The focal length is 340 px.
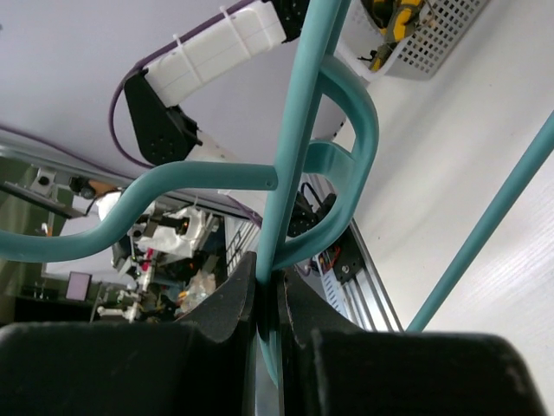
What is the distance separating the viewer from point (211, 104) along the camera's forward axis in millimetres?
786

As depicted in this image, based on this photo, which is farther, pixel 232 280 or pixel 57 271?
pixel 57 271

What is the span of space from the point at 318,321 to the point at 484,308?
395mm

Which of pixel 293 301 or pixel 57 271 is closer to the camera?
pixel 293 301

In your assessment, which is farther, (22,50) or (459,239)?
(22,50)

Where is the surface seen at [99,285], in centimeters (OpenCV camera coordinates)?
(-187.4, 79.0, 356.6)

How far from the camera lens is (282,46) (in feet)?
2.36

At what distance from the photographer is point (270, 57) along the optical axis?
0.73 meters

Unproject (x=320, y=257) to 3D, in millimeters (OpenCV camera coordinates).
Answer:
(92, 99, 717)

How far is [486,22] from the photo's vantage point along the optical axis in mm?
482

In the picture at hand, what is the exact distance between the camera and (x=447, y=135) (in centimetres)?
49.4

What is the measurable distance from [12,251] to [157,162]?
390 millimetres

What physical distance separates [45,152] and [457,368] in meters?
0.96

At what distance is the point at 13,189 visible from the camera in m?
0.69

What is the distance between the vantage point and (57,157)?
2.638 feet

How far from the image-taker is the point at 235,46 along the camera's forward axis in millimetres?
413

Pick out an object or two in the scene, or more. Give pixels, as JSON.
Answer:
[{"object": "teal hanger", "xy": [299, 130]}]

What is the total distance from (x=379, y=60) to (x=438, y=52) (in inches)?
3.86
